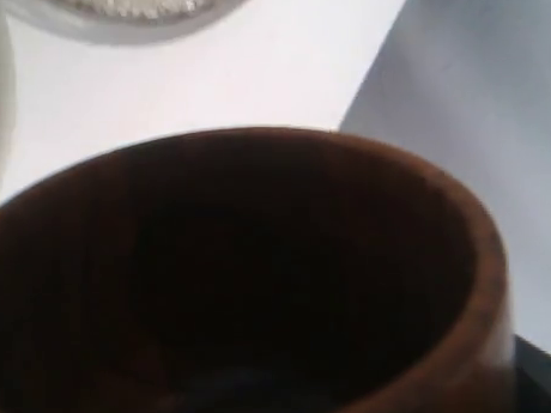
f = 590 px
Tell me the distance from the viewpoint to pixel <394, 228>. Answer in mm.
Approximately 101 millimetres.
So how far is pixel <8, 226> from pixel <389, 200>? Answer in mm.
Looks like 62 millimetres.
Work out how far pixel <128, 104> is from pixel <394, 228>. Answer in mm.
Somewhere around 196 millimetres.
Estimate the distance between the camera and pixel <8, 226>. Answer in mm.
About 91 millimetres.
Estimate the distance between the camera and pixel <128, 104>. Answer in mm.
Estimated at 269 millimetres.
What's the depth of pixel <389, 200> in this frame? Answer in mm.
Roughly 99 millimetres from the viewpoint.
Looking at this photo, what's the depth of pixel <375, 129>? Answer in mm.
Somewhere near 662 millimetres.
How long would a straight line from pixel <375, 129> to pixel <96, 260> be? Answer in mm.
My estimate is 583 millimetres.
